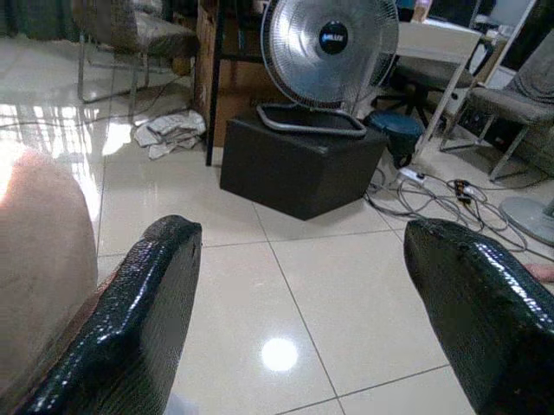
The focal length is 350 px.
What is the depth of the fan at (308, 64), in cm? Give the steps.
Real span ≈ 40.0 cm
Endpoints: (265, 62), (387, 69)
Apparent span = √((387 − 265)² + (69 − 62)²) = 122 px
Depth = focal length × real span / apparent span = 350 × 40.0 / 122 = 114.8 cm
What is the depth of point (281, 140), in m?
1.142
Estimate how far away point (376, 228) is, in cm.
132.8
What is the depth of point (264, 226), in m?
1.223
